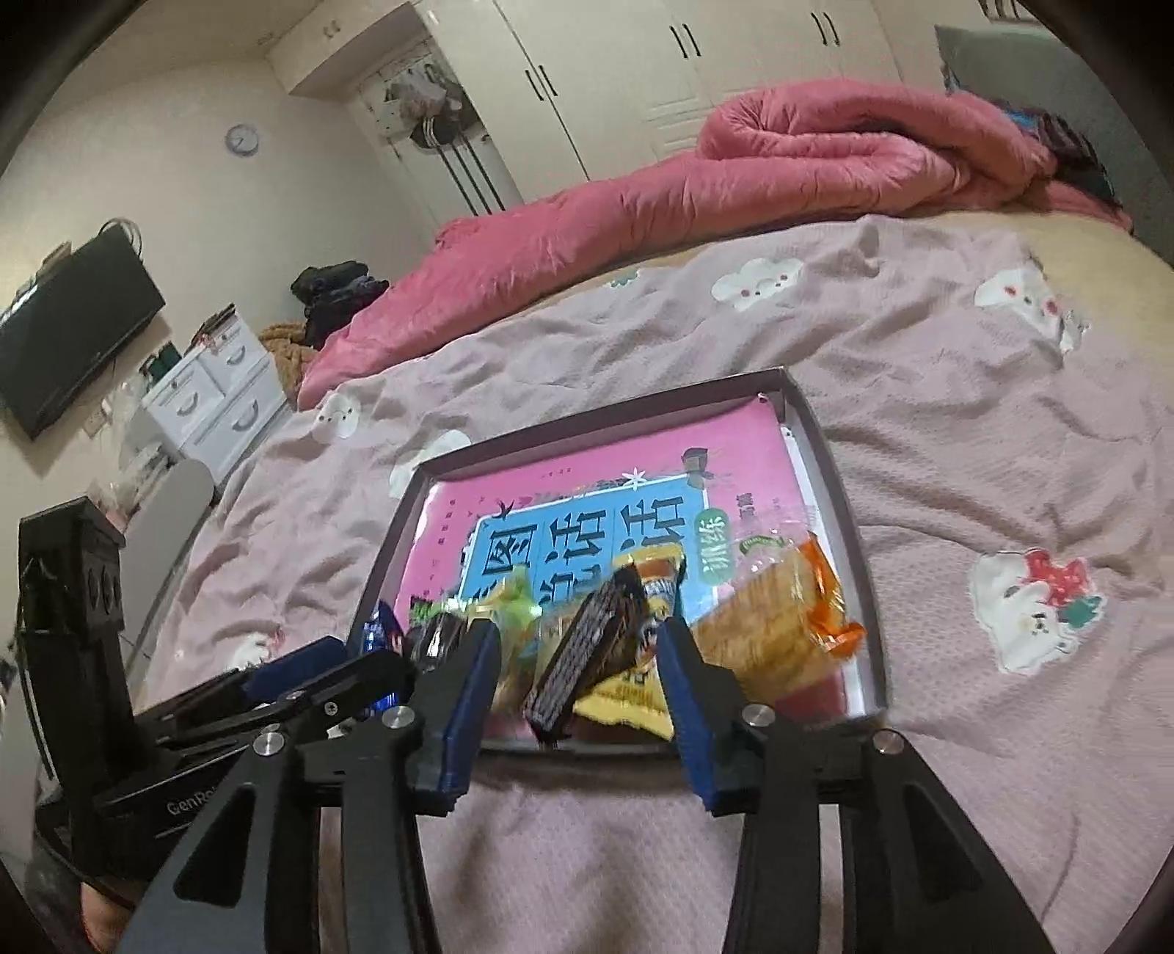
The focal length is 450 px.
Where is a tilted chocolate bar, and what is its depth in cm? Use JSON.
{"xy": [587, 646], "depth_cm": 17.0}
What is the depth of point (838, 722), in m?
0.138
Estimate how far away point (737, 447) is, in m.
0.276
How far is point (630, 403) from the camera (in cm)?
31.3
